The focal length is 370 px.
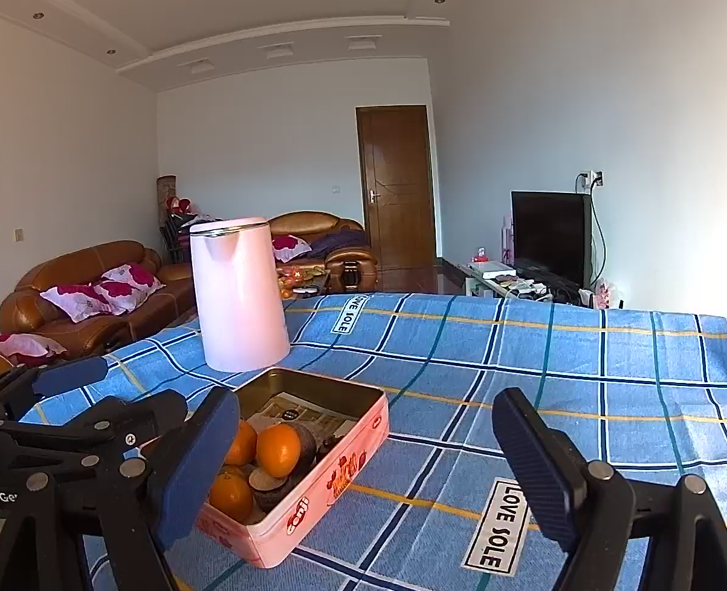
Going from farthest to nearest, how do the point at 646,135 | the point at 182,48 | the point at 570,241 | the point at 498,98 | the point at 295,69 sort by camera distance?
the point at 295,69, the point at 182,48, the point at 498,98, the point at 570,241, the point at 646,135

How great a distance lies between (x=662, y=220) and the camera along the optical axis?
3.568 ft

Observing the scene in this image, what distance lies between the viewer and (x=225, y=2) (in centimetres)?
235.7

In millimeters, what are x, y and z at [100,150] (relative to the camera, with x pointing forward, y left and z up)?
(2881, 2687, 1463)

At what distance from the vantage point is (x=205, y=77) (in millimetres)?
3799

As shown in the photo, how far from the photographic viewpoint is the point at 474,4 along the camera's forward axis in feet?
7.650

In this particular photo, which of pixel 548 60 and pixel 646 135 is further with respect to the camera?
pixel 548 60

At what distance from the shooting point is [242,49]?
3288 mm

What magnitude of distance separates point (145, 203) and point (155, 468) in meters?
4.636

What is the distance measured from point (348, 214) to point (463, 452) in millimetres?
4319

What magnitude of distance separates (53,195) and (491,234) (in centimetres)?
380.8

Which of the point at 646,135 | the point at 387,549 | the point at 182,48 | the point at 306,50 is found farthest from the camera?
the point at 306,50

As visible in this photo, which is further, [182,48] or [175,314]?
[182,48]

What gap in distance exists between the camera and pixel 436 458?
0.307m

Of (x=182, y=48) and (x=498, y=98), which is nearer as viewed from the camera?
(x=498, y=98)

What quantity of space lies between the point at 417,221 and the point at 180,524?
4.703 m

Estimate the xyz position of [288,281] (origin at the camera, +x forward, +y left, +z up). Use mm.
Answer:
(2745, 560, 103)

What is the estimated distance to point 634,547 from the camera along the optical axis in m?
0.161

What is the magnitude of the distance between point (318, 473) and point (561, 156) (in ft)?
6.922

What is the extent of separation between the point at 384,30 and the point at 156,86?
9.596 feet

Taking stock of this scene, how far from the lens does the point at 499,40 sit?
213.1cm

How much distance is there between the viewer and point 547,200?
171.5cm

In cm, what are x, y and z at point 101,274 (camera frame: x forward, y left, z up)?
(249.3, 214.1, 16.0)
